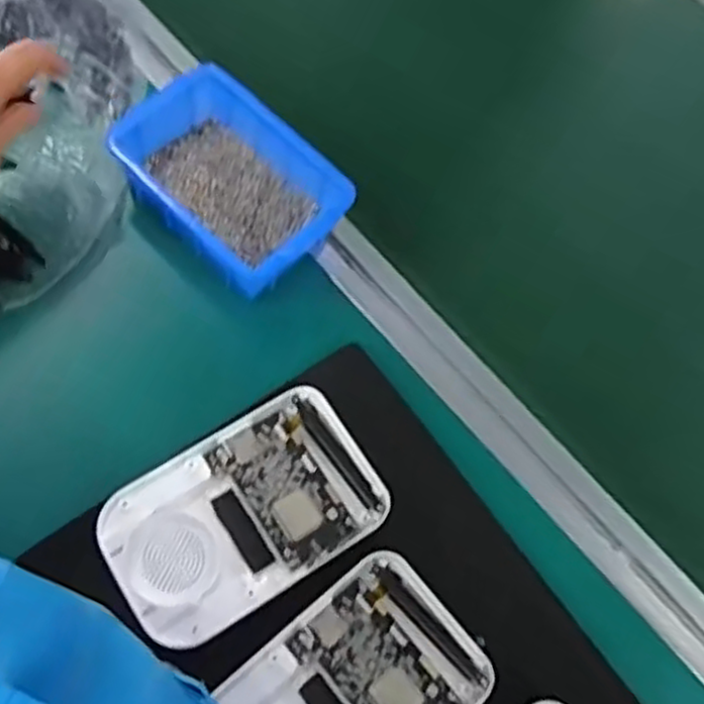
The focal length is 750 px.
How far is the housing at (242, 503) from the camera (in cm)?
43.7
